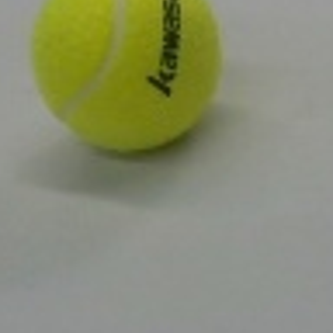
Checking point (206, 123) against the ball at (126, 53), the one with less depth is the ball at (126, 53).
Checking point (50, 64) against point (310, 29), the one with less depth is point (50, 64).
Checking point (22, 206) against point (275, 60), the one with less depth is point (22, 206).
Checking point (303, 91) against point (105, 84), the one with less depth is point (105, 84).
The actual distance between the ball at (126, 53) and point (303, 91) is close to eight centimetres.
